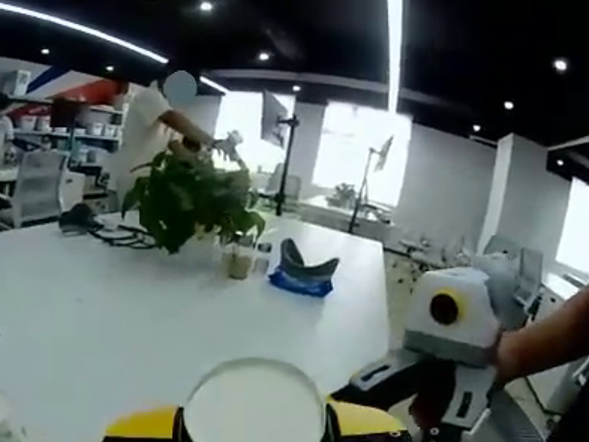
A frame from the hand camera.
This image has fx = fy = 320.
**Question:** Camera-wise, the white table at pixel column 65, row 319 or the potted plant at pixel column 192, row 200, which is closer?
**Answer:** The white table is the nearer one.

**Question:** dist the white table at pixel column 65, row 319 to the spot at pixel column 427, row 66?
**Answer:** Somewhere around 4.79 m.

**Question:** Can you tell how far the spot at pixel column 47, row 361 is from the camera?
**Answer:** Approximately 0.32 m.

